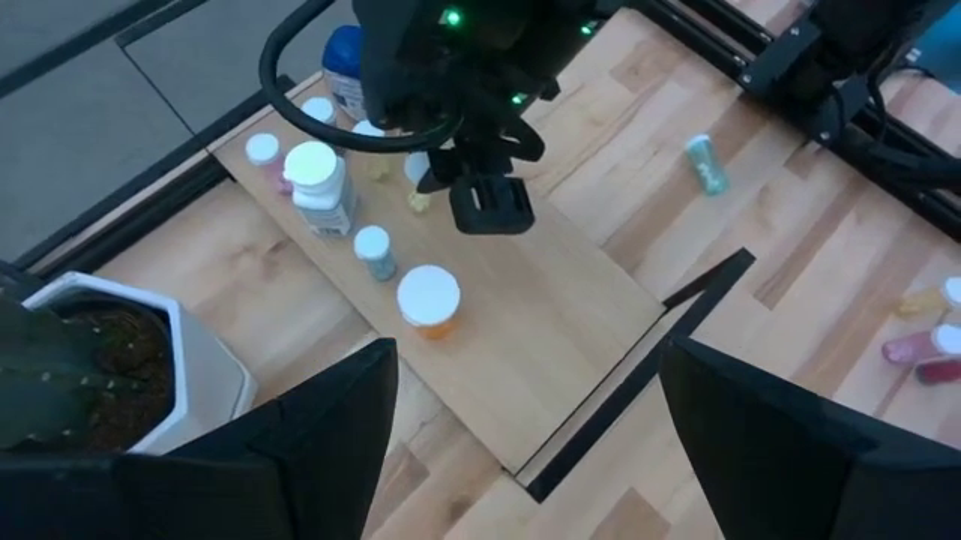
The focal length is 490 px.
Trading the positions of the white cap seen at 428,291 and the small pink bottle seen at 265,156, which of them, the white cap seen at 428,291 or the small pink bottle seen at 265,156, moves to the left? The white cap
Turning the photo upside down by spinning it 180 degrees, on which side would the small pink bottle seen at 265,156 appear, right or left? Right
